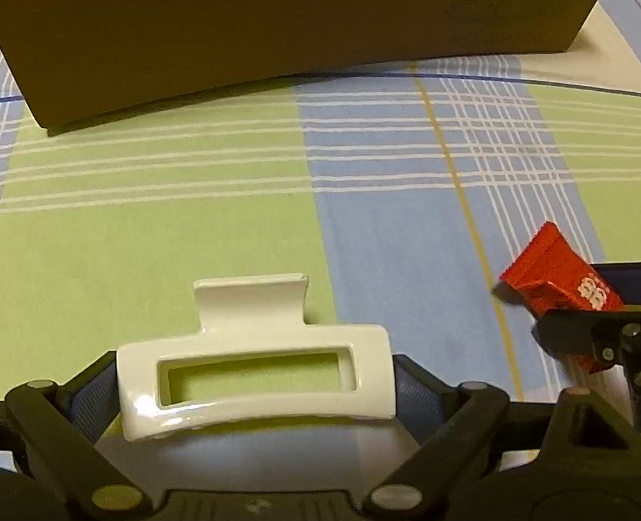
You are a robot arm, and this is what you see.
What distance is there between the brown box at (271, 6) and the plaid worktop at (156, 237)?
Around 4.4 inches.
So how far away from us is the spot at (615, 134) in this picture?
Around 10.4 inches.
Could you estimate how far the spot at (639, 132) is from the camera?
Estimated at 10.7 inches.
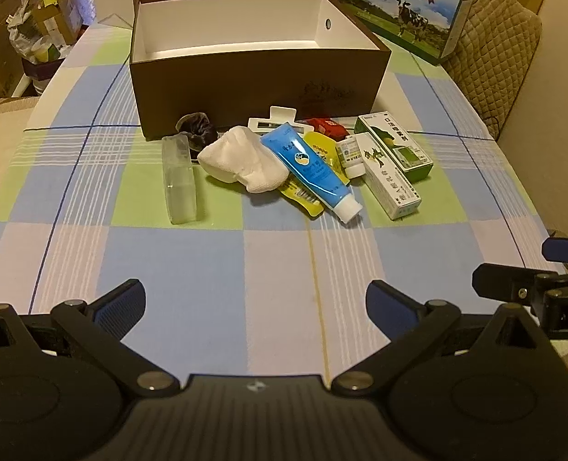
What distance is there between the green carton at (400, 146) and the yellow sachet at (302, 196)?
Around 6.5 inches.
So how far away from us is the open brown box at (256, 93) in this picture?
Around 16.4 inches.
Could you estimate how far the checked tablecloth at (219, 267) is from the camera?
Estimated at 13.5 inches.
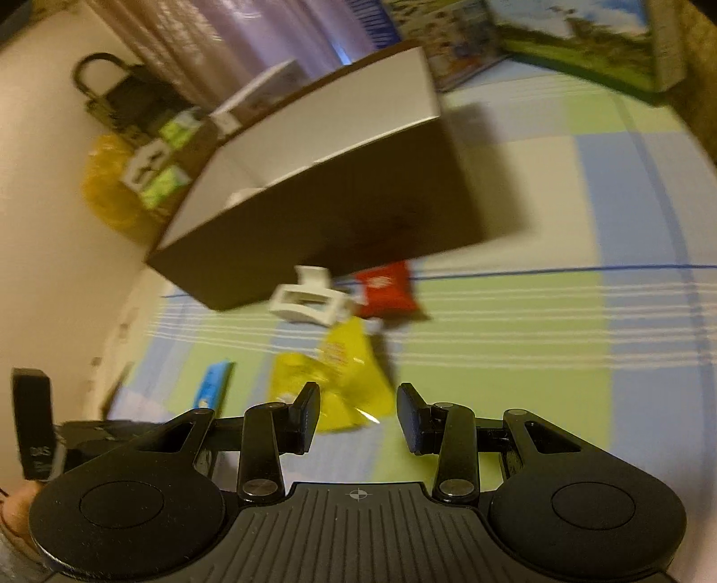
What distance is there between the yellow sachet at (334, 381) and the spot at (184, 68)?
Around 80.5 inches.
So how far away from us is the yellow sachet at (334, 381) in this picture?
Around 9.6 inches.
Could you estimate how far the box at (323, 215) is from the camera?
Estimated at 10.1 inches.
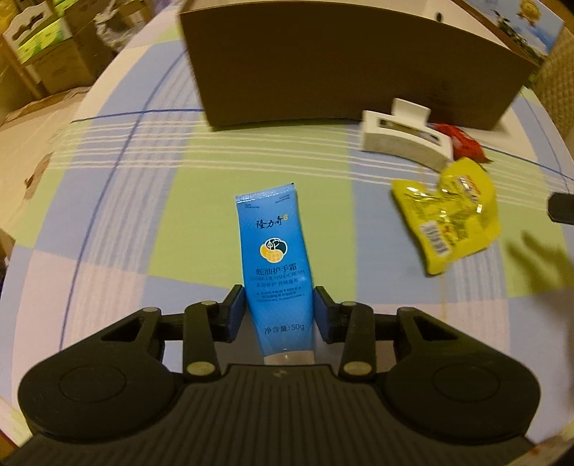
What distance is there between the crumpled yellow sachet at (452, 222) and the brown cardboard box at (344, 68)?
Around 5.9 inches.
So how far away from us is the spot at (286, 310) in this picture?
Around 5.8 inches.
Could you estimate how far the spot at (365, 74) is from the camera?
Estimated at 7.4 inches.
